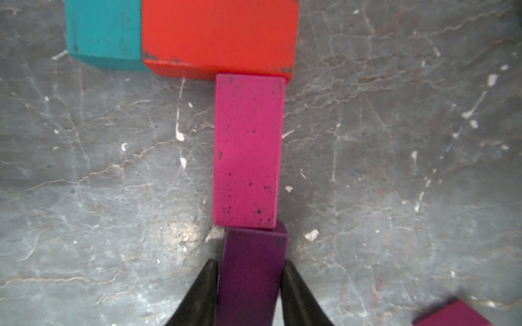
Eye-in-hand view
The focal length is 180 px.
Guess how far the purple block at (x=251, y=276) is from the lens.
Answer:
82 mm
Measure the width of the magenta block at (x=248, y=149) from the image.
Answer:
28 mm
Estimate the true distance between the purple block at (x=251, y=276) and the magenta block at (x=248, y=149).
Answer:
53 mm
Estimate how far from the lens the red block at (x=220, y=37) is.
Answer:
69 mm
